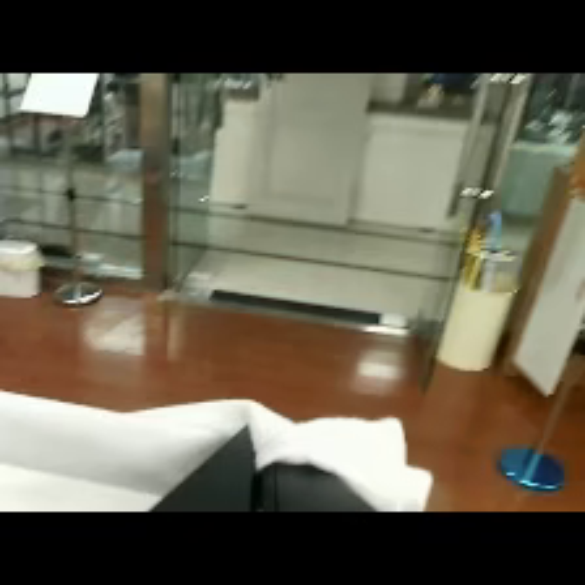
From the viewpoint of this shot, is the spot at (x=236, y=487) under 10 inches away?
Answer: Yes
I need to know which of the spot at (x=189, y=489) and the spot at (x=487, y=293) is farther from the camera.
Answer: spot at (x=487, y=293)
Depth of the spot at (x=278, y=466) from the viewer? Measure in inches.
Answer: 6.4
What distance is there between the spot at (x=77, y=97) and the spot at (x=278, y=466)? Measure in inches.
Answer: 46.2
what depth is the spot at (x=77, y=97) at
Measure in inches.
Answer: 46.2
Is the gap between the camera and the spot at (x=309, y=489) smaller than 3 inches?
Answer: No
